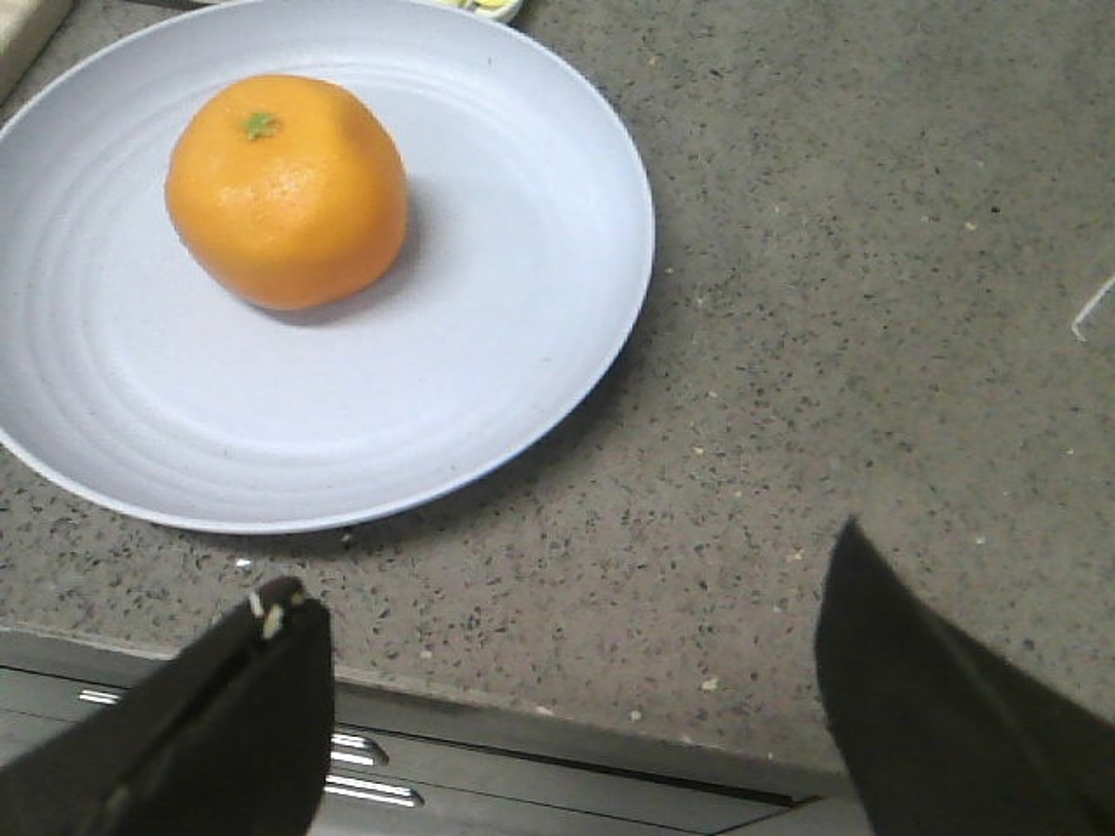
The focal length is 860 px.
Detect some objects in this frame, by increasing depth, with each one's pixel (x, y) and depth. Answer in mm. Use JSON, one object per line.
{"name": "orange fruit", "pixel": [286, 190], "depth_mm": 251}
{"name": "white plate", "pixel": [131, 382], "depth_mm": 280}

